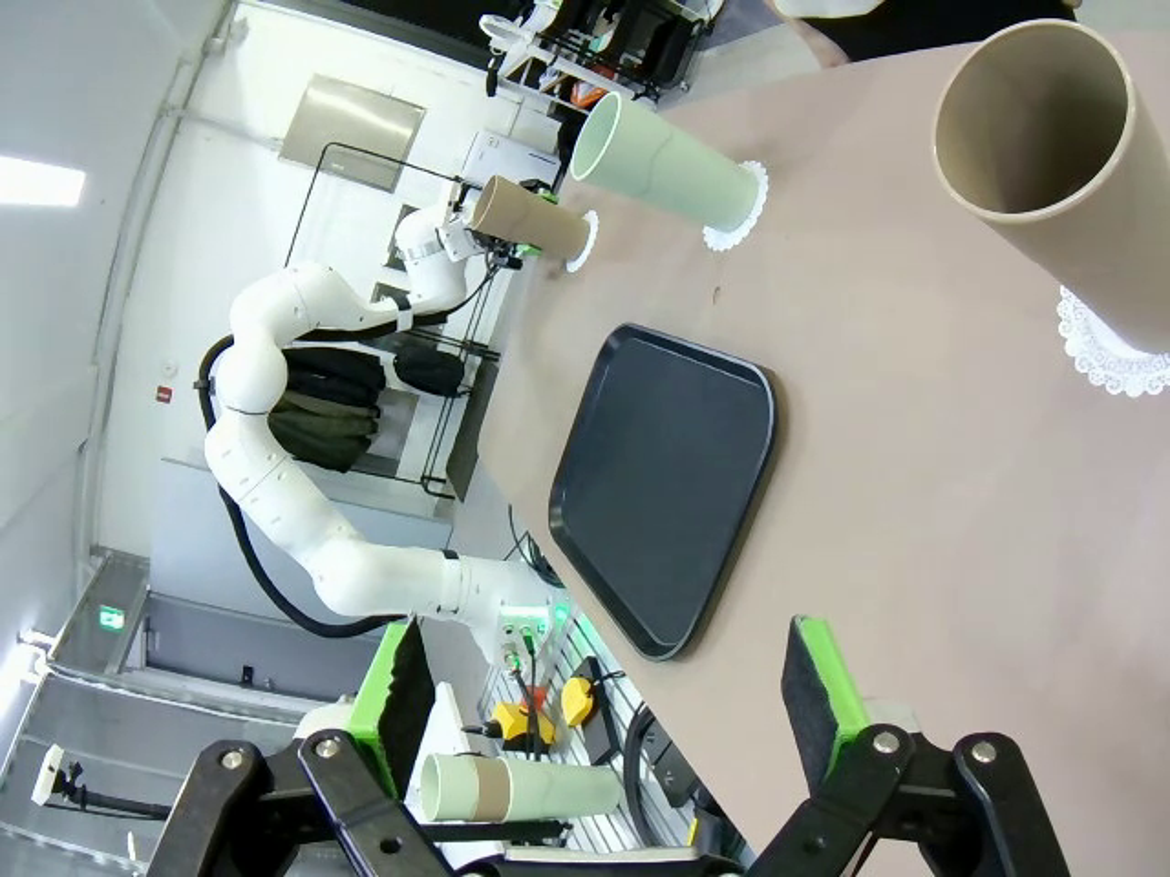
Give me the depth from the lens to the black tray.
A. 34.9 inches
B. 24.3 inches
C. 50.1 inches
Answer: B
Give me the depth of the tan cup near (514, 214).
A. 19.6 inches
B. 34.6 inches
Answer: B
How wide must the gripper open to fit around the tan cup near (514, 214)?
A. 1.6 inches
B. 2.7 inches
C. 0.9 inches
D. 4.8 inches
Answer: B
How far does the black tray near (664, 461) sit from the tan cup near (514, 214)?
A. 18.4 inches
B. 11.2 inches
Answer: A
